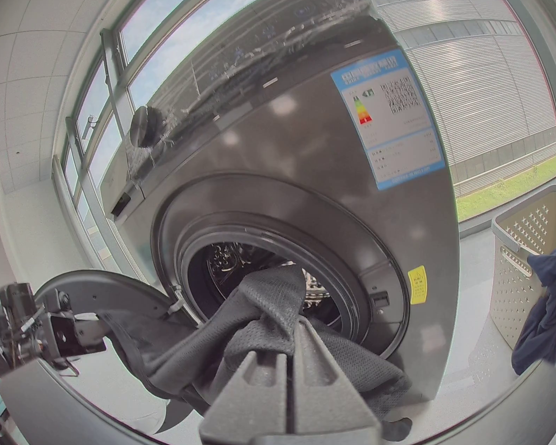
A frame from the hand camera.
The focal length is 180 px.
**Question:** Would you say the spot at column 317, row 224 lies more than 30 centimetres from where the camera is? Answer yes or no.
**Answer:** no

**Question:** Compare the spot at column 178, row 160 with the spot at column 311, row 109: which one is closer to the camera?
**Answer:** The closer one is the spot at column 311, row 109.

**Question:** From where this photo was taken, how far away is the spot at column 433, row 143?
**Answer:** It's roughly 10.9 centimetres from the lens.

**Question:** Which has the larger depth value, the spot at column 404, row 101 or the spot at column 119, row 174?
**Answer:** The spot at column 119, row 174, I'd say.

